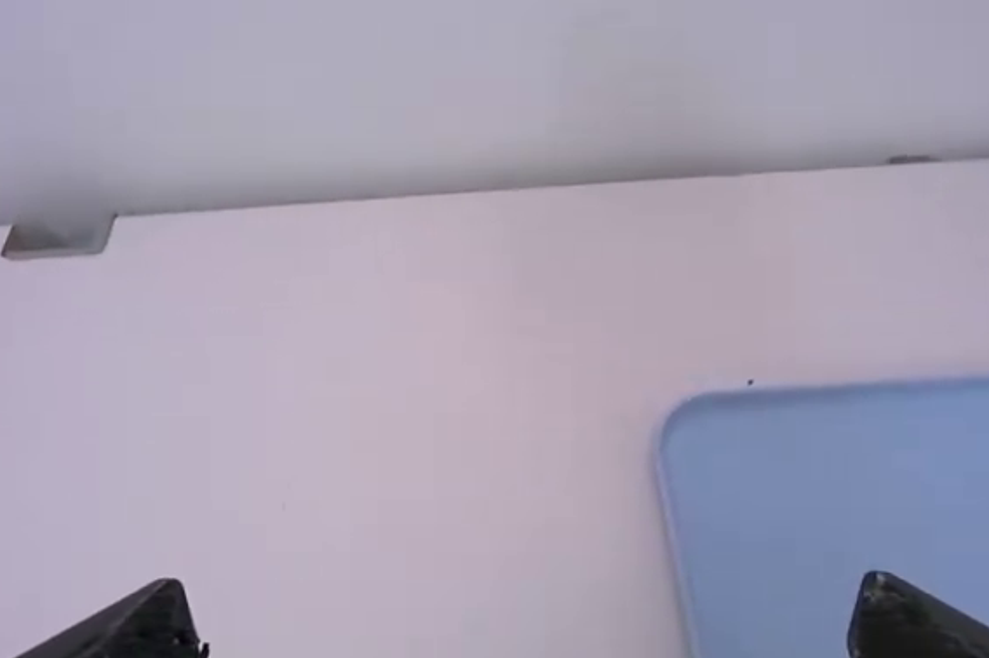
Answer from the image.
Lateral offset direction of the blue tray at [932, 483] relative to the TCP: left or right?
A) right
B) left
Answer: A)
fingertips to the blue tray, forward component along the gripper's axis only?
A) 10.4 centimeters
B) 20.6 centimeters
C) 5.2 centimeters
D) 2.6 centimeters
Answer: B)
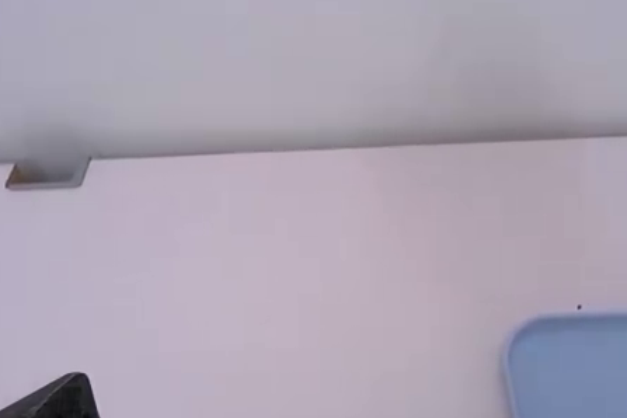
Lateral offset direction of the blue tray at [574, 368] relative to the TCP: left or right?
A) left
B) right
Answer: B)
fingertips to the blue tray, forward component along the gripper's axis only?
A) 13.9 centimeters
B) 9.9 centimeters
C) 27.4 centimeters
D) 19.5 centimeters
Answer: D)
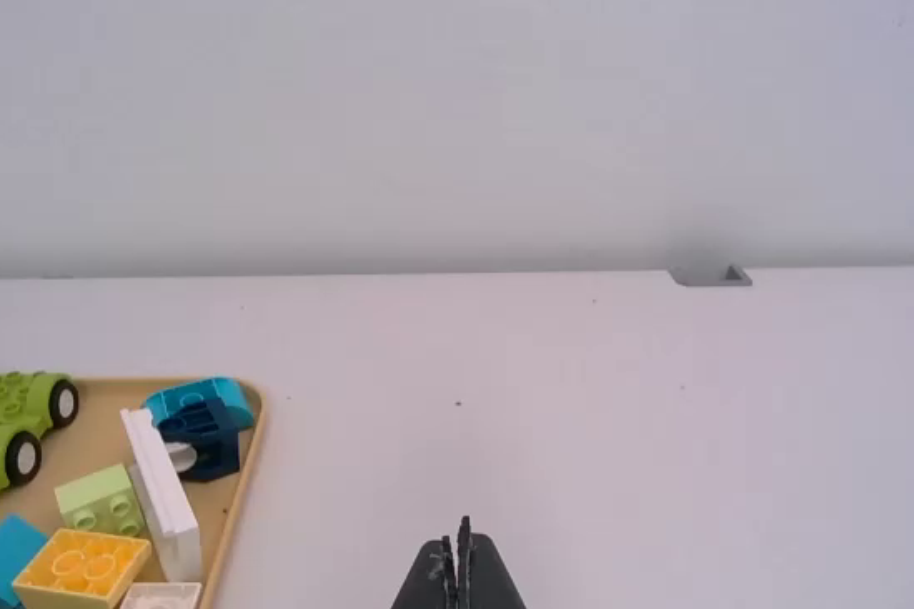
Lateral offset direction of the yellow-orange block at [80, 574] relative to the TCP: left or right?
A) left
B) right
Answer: A)
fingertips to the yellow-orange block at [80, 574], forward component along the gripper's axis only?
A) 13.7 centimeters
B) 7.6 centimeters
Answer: A)
